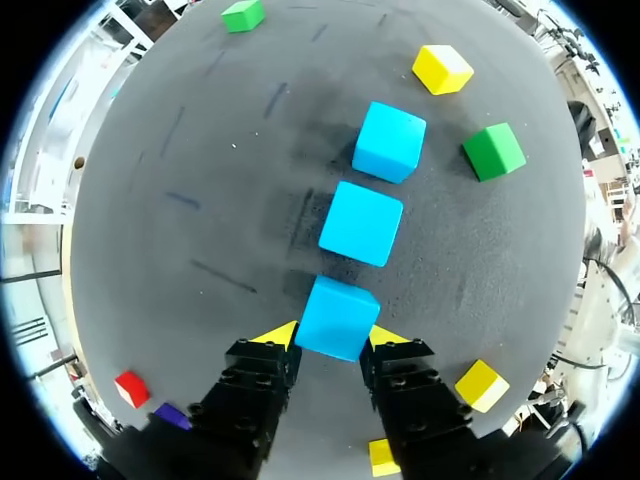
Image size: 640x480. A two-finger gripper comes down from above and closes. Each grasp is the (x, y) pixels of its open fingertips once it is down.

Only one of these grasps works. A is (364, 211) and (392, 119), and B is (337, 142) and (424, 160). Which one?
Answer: B

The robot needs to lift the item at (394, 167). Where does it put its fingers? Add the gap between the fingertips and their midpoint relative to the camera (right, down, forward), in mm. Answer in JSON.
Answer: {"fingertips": [[339, 136], [424, 167]], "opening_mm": 53, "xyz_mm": [31, -53, 108]}

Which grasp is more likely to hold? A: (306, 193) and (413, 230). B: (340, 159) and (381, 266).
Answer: A

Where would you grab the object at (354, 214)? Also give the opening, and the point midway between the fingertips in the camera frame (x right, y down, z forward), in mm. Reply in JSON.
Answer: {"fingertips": [[308, 211], [401, 242]], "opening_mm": 53, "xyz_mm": [14, -9, 110]}

